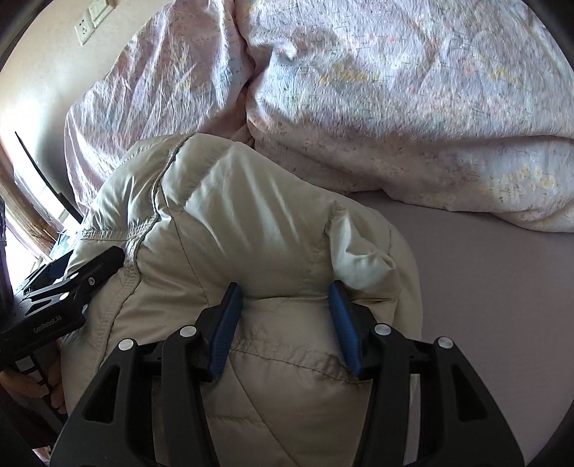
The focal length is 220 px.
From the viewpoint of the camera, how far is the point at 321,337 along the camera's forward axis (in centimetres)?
8.9

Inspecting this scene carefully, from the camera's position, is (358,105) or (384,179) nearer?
(358,105)

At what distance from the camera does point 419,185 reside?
0.178 m

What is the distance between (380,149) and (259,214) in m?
0.134

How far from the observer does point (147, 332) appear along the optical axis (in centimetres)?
9.0

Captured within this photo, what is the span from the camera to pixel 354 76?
0.141 m

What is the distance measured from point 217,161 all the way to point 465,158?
0.710 feet

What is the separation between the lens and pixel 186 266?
10.9cm

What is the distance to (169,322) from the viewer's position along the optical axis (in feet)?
0.319

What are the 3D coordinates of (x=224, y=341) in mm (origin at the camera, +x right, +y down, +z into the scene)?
(-24, 42, 77)

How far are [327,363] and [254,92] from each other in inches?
9.19

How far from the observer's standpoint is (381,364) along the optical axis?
0.180ft

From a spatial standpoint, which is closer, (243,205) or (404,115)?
(243,205)

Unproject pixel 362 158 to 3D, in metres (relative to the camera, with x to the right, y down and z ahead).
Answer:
(0.070, -0.067, 0.178)

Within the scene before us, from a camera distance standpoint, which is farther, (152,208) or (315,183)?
(315,183)

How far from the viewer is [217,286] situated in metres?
0.112

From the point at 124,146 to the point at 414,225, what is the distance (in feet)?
1.189

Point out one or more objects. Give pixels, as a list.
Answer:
- wall socket (84, 30)
